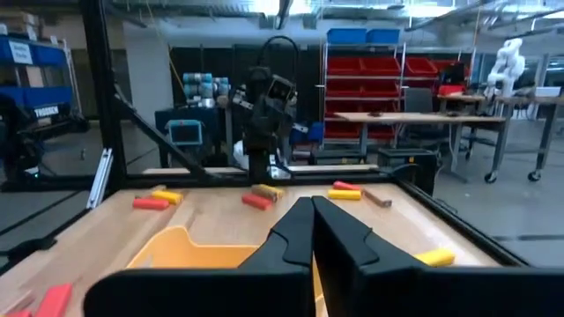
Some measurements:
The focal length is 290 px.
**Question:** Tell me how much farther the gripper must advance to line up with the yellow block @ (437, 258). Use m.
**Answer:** 0.236 m.

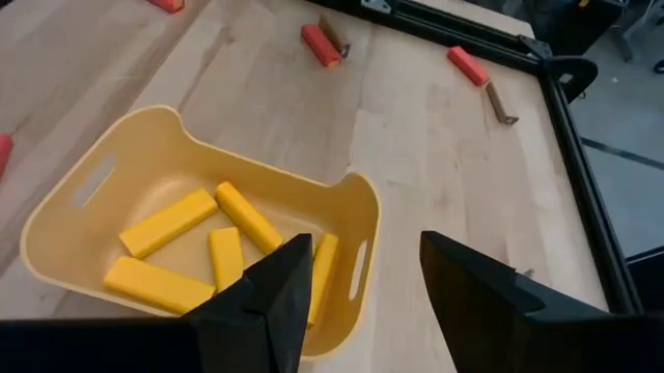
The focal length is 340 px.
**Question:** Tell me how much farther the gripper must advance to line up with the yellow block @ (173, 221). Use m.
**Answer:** 0.146 m.

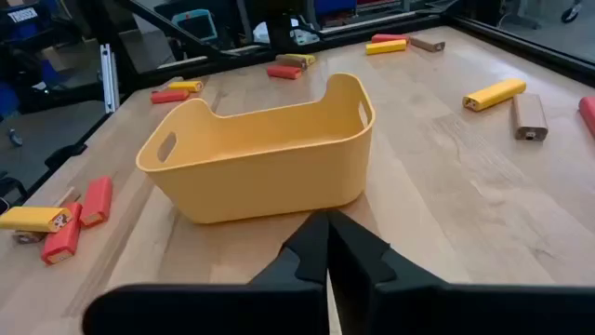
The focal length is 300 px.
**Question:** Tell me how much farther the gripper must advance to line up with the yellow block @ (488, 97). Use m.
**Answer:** 0.262 m.

